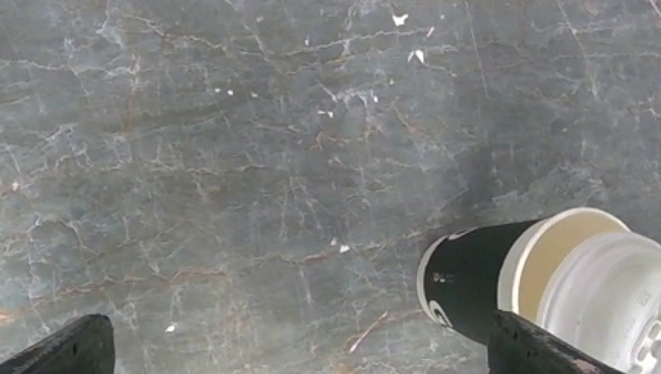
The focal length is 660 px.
Operator: What depth would a depth sensor at the camera report for the lid at x=621, y=314?
Robot: ~0.302 m
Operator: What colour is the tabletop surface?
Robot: Grey with pale veins
Operator: I'm wondering how far the spot at x=565, y=305 is from the lid at x=621, y=314.
Robot: ~0.026 m
Operator: I'd like the distance from the camera to the spot at x=565, y=305.
Robot: ~0.304 m
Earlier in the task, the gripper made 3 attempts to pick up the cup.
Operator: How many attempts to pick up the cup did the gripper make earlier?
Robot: The gripper made 3 attempts to pick up the cup.
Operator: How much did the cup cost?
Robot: The photo doesn't show what the cup cost, so I can't tell.
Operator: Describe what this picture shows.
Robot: A dark paper cup lies on its side with a translucent plastic lid at its open end, on a grey marbled surface scattered with small white bits, with dark gripper tips at the bottom edge.
Operator: Any idea how far the spot at x=543, y=354 is from the spot at x=385, y=147?
Robot: ~0.297 m
